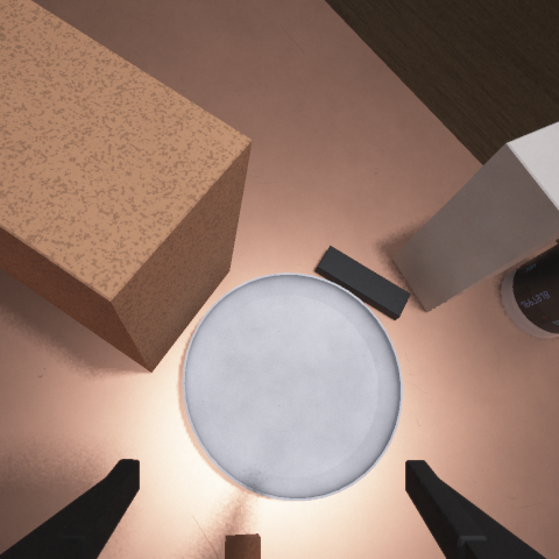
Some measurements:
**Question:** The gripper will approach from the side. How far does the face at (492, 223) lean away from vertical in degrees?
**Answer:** 0°.

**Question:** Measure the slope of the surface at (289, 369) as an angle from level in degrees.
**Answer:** 0°.

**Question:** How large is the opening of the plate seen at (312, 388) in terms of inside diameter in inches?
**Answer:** 6 in.

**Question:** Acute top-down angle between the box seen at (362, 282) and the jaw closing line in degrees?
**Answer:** 30°.

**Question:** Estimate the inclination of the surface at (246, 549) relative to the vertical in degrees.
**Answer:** 90°.

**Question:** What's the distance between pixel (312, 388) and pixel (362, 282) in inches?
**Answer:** 4 in.

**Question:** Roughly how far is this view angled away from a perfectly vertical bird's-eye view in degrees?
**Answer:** 24°.

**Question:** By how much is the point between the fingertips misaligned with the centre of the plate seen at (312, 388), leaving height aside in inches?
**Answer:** 3 in.

